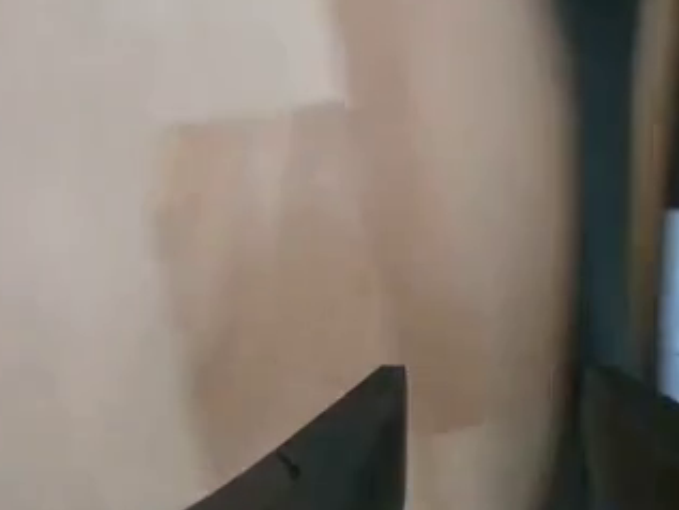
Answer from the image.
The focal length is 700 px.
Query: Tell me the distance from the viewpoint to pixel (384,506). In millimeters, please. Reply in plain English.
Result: Pixel (384,506) appears at a camera distance of 79 millimeters.
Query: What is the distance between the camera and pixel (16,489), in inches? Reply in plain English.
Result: The range from the camera to pixel (16,489) is 5.9 inches.
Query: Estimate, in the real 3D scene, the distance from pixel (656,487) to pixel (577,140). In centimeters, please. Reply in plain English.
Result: As the crow flies, pixel (656,487) to pixel (577,140) is 9.7 centimeters.
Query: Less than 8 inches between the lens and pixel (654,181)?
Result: Yes.
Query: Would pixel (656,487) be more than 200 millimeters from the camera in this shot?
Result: No.
